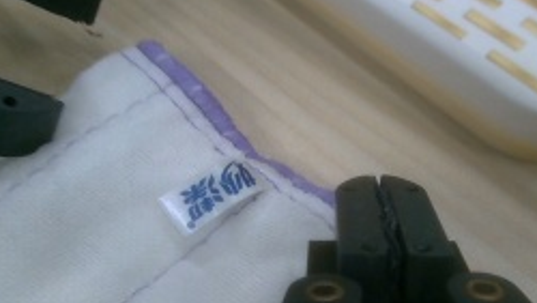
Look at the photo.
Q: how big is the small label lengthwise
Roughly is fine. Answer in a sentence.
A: The maximum extent of the small label is roughly 2 cm.
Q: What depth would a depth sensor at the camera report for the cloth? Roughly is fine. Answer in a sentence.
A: From the viewpoint of this photo, the cloth is 13 cm away.
